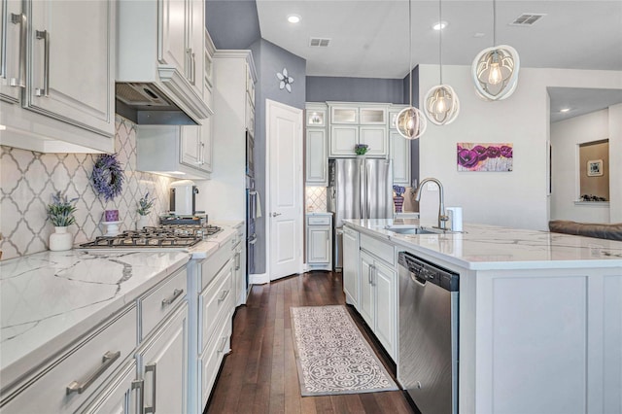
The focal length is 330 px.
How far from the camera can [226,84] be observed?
139 inches

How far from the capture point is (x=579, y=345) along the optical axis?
124 cm

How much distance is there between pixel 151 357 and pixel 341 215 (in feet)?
14.0

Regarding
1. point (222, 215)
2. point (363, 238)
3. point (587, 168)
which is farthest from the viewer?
point (587, 168)

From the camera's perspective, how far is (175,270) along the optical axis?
125cm

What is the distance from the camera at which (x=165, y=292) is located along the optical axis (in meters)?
1.15

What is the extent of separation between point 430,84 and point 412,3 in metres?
1.80

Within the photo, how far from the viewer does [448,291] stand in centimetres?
134

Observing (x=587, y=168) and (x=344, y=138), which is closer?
(x=344, y=138)

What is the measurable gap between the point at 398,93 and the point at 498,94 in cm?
372

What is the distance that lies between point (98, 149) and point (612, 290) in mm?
2010

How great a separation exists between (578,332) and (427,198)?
4.23m

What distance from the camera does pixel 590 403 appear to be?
124 cm

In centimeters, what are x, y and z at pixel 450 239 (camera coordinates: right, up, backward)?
(78, -18, -184)

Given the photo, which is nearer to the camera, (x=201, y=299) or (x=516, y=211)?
(x=201, y=299)

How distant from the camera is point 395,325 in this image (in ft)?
6.59

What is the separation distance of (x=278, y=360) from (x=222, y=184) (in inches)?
76.0

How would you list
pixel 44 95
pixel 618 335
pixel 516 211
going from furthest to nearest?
1. pixel 516 211
2. pixel 618 335
3. pixel 44 95

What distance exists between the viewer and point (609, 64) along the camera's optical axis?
5.27 metres

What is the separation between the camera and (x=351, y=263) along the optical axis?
3.24 metres

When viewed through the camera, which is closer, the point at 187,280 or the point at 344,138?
the point at 187,280

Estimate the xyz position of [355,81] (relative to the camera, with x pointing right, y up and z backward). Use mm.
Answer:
(789, 2245, -5855)

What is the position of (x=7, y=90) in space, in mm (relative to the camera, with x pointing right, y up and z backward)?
(-729, 279, -789)
